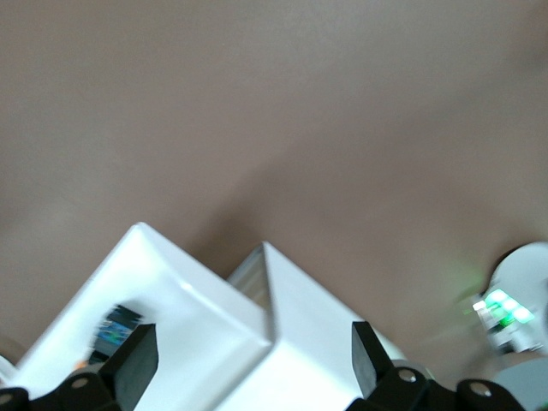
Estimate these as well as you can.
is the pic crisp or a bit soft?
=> a bit soft
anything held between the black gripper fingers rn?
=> no, nothing
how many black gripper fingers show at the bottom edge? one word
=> two
Tell me how far into the scene the spot at x=116, y=330 sits, measured from the camera. (in mm) Tell me briefly.
=> The spot at x=116, y=330 sits about 339 mm away.
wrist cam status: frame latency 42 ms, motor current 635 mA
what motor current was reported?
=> 635 mA
